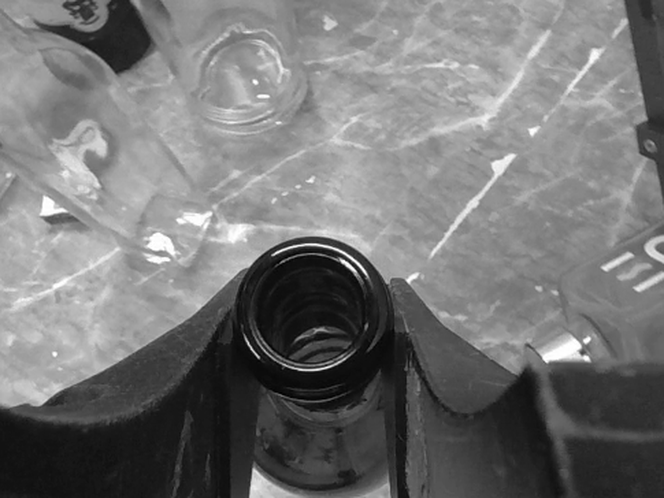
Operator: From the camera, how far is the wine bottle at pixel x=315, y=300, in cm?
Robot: The depth is 13.9 cm.
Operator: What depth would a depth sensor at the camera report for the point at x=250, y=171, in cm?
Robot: The camera is 43.3 cm from the point at x=250, y=171.
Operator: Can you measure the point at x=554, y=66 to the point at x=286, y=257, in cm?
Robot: Somewhere around 38.7 cm.
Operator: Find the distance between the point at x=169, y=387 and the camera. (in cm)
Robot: Approximately 8.0 cm.
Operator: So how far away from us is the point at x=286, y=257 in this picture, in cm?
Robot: It's 12.7 cm away.
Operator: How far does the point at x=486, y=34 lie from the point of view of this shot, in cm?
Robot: Close to 45.2 cm.
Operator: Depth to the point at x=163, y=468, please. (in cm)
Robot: Somewhere near 7.4 cm.
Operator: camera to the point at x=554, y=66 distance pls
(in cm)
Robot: 43.9 cm or so.
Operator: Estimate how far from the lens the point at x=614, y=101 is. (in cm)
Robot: It's about 42.7 cm away.
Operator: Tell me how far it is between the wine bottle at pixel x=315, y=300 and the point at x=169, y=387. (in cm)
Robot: Best guess: 6.2 cm.
